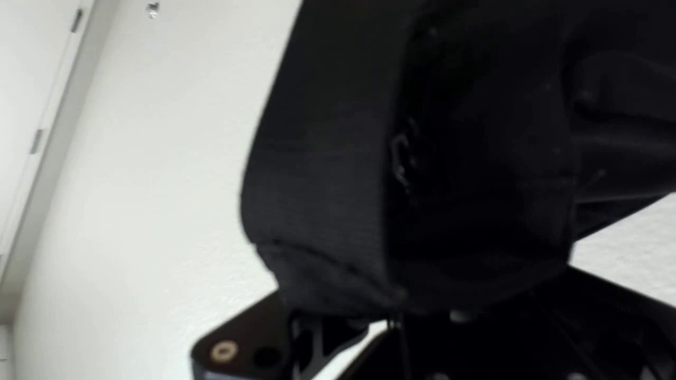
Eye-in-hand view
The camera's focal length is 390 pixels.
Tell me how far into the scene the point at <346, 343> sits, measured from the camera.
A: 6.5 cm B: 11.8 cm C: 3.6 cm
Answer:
B
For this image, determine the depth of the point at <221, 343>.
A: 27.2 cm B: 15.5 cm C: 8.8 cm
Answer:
C
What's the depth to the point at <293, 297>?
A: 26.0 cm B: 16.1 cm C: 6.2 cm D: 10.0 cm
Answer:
D
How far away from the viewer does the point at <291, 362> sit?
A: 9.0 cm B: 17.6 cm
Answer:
A
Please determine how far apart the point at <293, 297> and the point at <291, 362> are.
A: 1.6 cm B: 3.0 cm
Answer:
A
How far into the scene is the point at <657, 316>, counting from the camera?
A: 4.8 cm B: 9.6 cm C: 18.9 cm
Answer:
B
